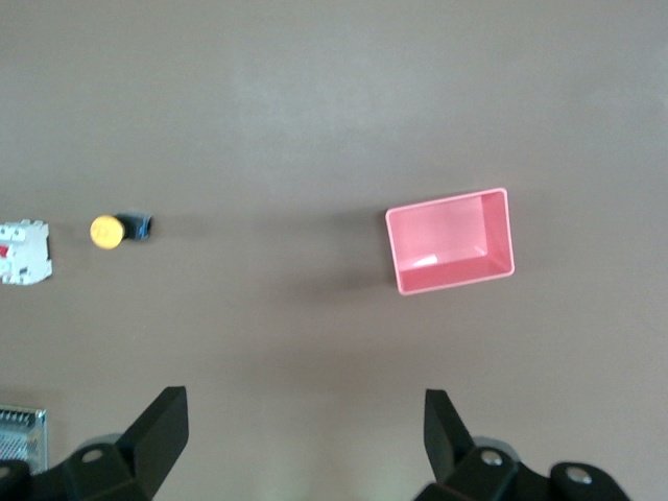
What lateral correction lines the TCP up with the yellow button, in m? 0.261 m to the left
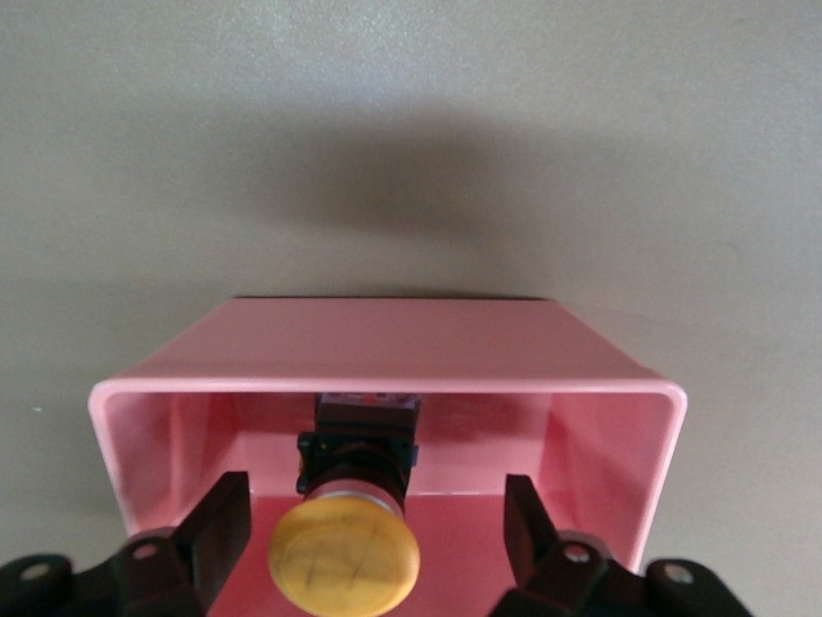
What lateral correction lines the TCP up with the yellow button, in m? 0.007 m to the left
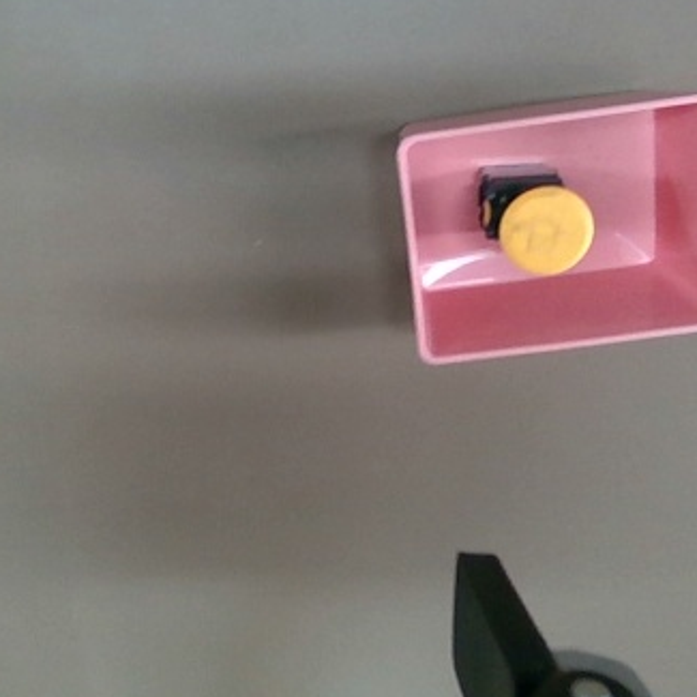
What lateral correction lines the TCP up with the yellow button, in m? 0.129 m to the right
